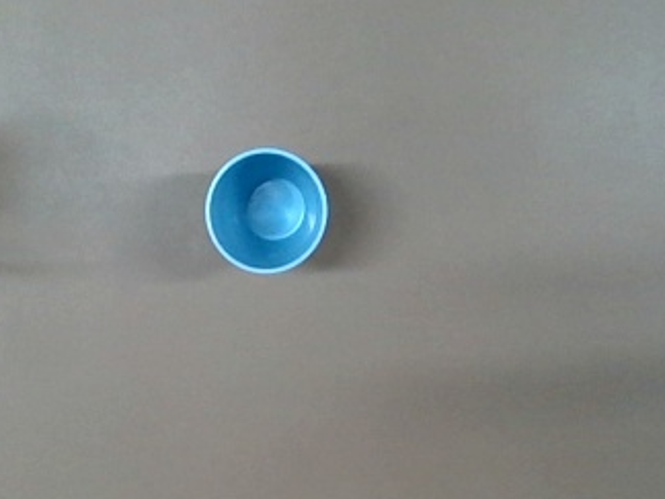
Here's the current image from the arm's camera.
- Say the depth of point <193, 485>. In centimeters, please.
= 62.5
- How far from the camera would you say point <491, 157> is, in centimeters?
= 61.6
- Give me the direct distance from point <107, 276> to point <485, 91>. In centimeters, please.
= 31.9
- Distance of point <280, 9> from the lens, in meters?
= 0.604
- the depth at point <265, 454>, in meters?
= 0.625
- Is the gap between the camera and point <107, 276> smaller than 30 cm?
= no
